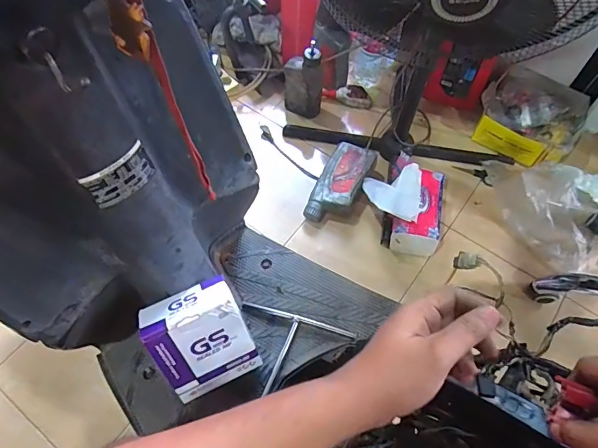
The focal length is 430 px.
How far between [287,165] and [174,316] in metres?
0.626

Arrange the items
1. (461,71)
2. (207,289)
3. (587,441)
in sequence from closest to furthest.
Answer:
(587,441), (207,289), (461,71)

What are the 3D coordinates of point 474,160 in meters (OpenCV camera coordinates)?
(0.478, -0.172, 1.165)

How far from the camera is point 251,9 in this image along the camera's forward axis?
3.704 feet

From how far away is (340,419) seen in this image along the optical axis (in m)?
0.306

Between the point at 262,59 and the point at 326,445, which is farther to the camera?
the point at 262,59

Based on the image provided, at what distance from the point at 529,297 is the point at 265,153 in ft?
2.362

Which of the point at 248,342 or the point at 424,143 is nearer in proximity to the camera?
the point at 248,342

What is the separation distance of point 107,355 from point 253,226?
1.426 feet

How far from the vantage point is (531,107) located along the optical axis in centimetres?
115.7

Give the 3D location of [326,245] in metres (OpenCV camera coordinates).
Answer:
(0.068, 0.053, 1.058)

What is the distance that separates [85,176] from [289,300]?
387mm

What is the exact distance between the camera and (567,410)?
335 mm

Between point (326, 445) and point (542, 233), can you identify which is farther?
point (542, 233)

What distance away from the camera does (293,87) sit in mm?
1162

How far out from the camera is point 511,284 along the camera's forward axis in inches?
39.64

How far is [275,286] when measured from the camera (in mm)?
738

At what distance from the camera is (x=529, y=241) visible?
106.0cm

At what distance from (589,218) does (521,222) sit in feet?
0.599

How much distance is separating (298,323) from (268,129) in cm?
66.8

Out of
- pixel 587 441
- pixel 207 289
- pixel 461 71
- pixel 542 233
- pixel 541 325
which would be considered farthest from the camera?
pixel 461 71

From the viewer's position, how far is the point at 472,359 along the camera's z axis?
34.7 cm

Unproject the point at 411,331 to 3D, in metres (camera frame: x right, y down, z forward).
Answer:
(0.085, 0.082, 0.325)
